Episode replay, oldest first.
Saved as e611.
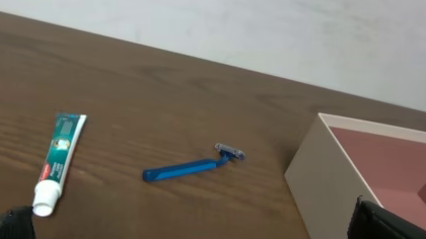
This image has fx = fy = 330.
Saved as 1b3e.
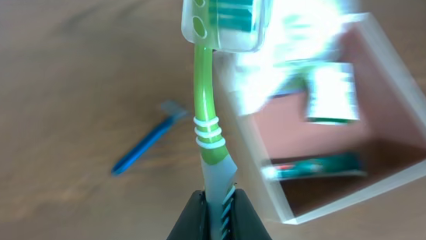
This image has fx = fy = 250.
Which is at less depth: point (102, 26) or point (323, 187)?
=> point (323, 187)
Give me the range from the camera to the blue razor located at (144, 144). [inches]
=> 13.1
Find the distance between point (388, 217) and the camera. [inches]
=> 12.8
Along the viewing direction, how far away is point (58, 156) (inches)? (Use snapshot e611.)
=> 11.5
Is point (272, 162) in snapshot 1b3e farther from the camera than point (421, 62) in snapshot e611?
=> no
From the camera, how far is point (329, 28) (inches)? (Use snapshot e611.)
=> 23.7
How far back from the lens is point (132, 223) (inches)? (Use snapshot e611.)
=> 11.2
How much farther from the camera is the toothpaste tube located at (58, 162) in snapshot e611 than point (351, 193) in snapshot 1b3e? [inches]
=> 1.7
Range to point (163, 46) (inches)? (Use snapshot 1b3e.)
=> 15.4
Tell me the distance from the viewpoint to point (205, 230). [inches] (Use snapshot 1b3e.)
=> 2.8
